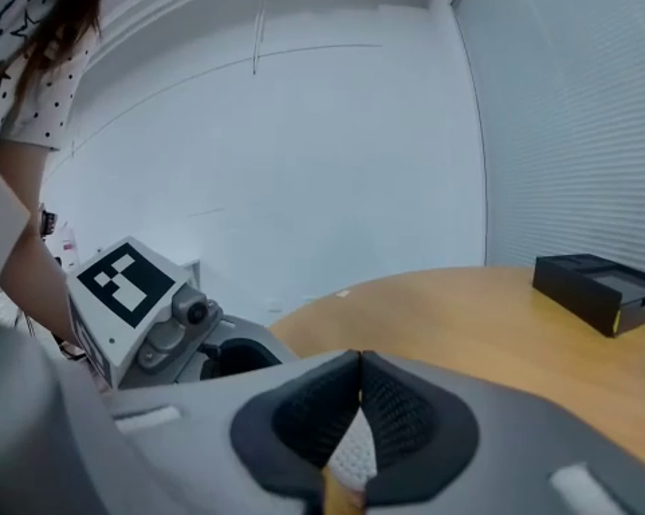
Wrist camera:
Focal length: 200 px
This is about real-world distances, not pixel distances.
> What's the as-the-crow-flies distance from pixel column 256, row 276 to pixel column 495, row 298?
131.7 cm
> Checking: how far is pixel column 405, row 146 from pixel column 229, row 264?
138.3 cm
> Depth estimate for pixel column 405, row 146, please.
105.1 cm
> Which is at a greater distance from the camera, pixel column 256, row 276 or pixel column 510, row 381?
pixel column 256, row 276
> Estimate the camera's range to pixel column 484, row 323.
27.6 cm
> Report the depth value at pixel column 534, row 234.
56.8 cm
